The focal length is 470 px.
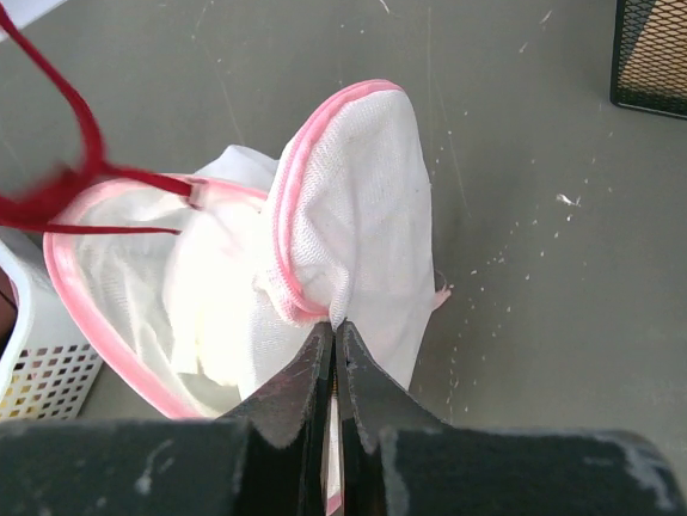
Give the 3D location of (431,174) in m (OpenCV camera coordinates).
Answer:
(0.058, -0.055, 0.310)

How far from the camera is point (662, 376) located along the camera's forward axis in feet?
0.74

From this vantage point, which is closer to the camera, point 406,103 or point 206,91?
point 406,103

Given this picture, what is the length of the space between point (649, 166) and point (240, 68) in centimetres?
33.1

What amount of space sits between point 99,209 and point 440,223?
0.643 feet

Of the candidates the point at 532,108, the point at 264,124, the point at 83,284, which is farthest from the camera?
the point at 264,124

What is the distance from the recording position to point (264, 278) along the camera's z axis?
5.22 inches

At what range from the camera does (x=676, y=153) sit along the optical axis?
0.24 meters

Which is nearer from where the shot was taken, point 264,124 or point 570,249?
point 570,249

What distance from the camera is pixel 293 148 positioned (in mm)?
134

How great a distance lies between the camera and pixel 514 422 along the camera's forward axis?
25.4 cm

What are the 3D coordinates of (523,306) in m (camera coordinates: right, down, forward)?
(0.103, 0.028, 0.265)

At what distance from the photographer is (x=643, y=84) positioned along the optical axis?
242mm

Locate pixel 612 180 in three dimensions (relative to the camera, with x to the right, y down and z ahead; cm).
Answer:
(14.9, -4.3, 25.7)

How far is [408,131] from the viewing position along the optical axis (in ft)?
0.54

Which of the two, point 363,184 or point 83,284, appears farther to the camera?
point 83,284

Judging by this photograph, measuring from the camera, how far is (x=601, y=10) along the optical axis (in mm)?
280

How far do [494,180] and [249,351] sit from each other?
205mm

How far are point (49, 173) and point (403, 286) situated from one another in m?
0.52

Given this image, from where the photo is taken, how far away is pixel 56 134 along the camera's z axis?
1.798 ft

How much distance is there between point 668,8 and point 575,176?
95 millimetres

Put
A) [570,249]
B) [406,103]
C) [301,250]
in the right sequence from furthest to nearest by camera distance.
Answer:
[570,249], [406,103], [301,250]

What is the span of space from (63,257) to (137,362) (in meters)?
0.06
